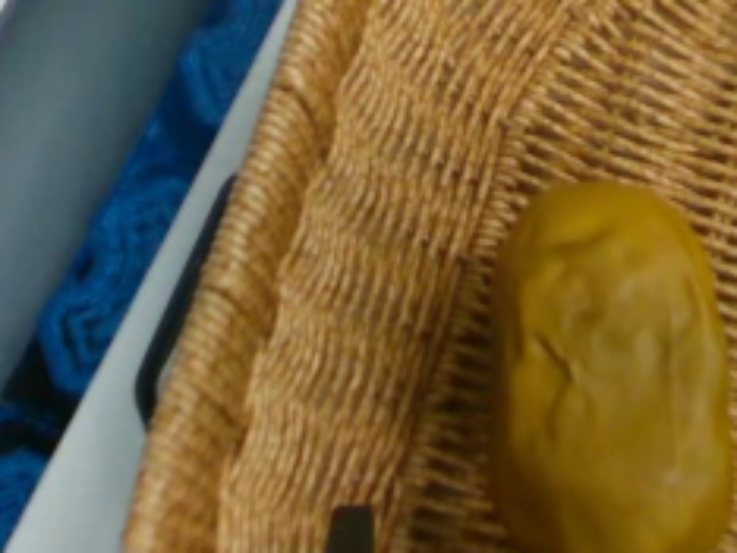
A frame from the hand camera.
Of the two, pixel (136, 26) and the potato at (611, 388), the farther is pixel (136, 26).
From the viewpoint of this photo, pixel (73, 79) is 56.7cm away.
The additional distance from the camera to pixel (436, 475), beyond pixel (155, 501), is 6.2cm.
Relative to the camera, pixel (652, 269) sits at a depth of 23.6cm.
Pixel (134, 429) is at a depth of 31.5cm.
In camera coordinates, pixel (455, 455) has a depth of 28.1cm.
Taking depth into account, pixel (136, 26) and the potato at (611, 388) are 44.1cm apart.
